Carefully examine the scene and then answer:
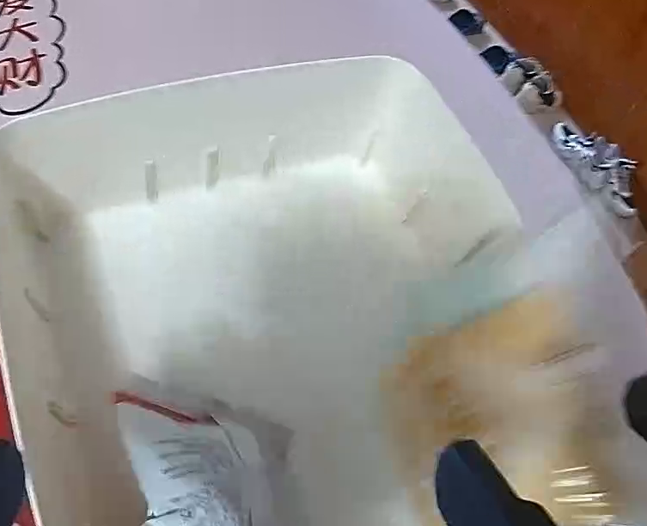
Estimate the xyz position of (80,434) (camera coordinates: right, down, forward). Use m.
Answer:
(-0.115, 0.082, 0.225)

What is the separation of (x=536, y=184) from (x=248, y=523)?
1.092ft

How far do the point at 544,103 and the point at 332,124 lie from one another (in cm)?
161.7

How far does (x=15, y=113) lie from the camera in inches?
12.73

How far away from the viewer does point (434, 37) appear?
0.47 meters

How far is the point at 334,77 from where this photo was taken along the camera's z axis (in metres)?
0.29

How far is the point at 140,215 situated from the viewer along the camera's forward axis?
30.0cm

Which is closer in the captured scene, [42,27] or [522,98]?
[42,27]

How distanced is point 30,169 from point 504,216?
24.4 centimetres

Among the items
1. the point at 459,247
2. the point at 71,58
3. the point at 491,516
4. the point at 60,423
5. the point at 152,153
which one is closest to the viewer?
the point at 491,516

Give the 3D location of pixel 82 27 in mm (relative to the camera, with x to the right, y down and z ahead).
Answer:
(-194, -205, 381)

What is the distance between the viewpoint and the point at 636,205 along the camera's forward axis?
5.116ft

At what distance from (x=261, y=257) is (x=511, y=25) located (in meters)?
1.92

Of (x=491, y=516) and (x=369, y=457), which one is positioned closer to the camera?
(x=491, y=516)

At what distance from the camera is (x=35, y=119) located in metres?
0.22

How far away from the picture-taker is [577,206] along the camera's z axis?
40.2cm

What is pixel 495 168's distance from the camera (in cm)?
39.5

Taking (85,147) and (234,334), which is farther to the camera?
(234,334)

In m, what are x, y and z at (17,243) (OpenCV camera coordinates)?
(-0.146, -0.011, 0.224)

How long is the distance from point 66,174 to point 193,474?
0.17 metres

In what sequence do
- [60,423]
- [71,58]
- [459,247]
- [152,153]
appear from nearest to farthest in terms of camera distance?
1. [60,423]
2. [152,153]
3. [459,247]
4. [71,58]

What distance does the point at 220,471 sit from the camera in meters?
0.20

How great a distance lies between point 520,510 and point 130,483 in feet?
0.66
